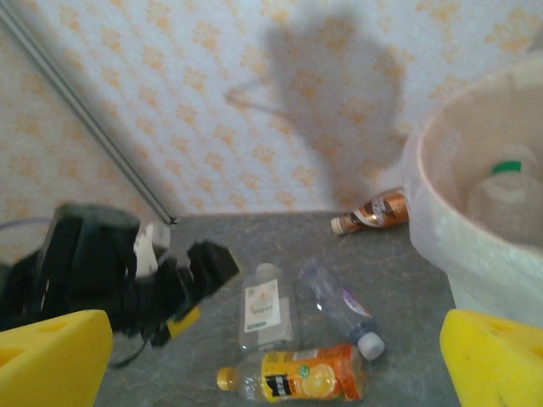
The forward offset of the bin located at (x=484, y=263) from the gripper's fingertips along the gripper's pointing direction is 3.6 in.
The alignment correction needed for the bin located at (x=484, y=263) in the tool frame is 4.9 in to the right and 1.8 in down.
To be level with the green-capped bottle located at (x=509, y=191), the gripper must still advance 8.3 in.
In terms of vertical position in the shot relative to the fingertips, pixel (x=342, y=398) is further down.
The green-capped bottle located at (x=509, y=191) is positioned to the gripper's right.
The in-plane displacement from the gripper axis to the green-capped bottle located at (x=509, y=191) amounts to 8.6 in to the right and 2.1 in down.
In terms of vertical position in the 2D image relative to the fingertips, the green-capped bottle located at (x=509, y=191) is further up.
